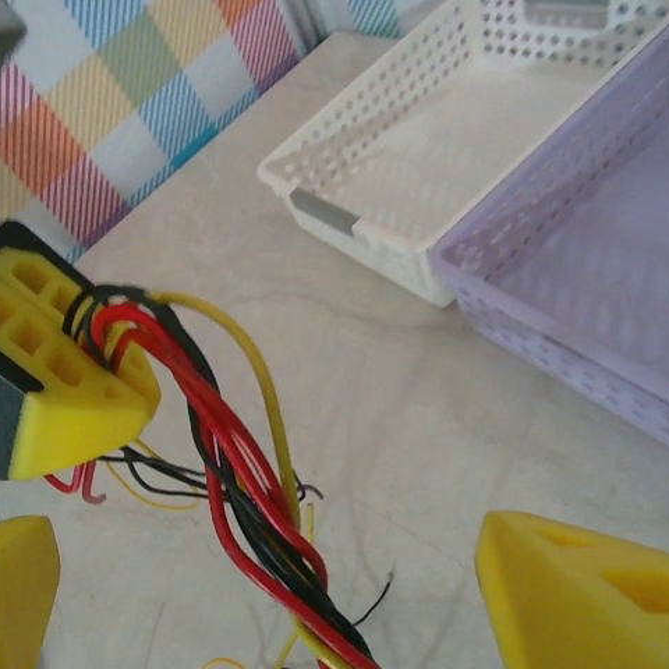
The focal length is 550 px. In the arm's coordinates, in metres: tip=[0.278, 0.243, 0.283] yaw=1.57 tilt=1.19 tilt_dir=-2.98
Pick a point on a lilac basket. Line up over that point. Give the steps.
Lilac basket: pixel (577, 265)
Where the gripper would land: (305, 576)
Gap right in the image ≈ 0.146 m
Gap up in the image ≈ 0.260 m
Image right, in the arm's axes = (cos(yaw), sin(yaw)) = (cos(1.57), sin(1.57)) = (0.001, 1.000)
Image up, in the arm's axes = (-sin(yaw), cos(yaw)) = (-1.000, 0.001)
Move = gap right × image right + gap up × image up = 0.146 × (0.001, 1.000) + 0.260 × (-1.000, 0.001) = (-0.260, 0.146) m
Target = tip + move = (0.278, 0.243) + (-0.260, 0.146) = (0.018, 0.389) m
Distance to move = √((-0.260)² + 0.146²) = 0.298 m
Lined up before the move (within 0.02 m)? 0.298 ≥ 0.02, so no
